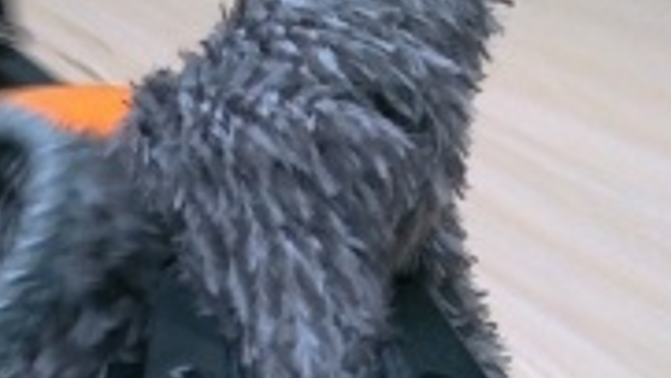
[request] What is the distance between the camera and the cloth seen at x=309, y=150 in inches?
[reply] Approx. 3in.
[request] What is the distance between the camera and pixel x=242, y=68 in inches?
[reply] Approx. 4in.
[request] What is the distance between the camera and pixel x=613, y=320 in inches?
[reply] Approx. 12in.
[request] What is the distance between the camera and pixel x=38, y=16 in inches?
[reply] Approx. 20in.
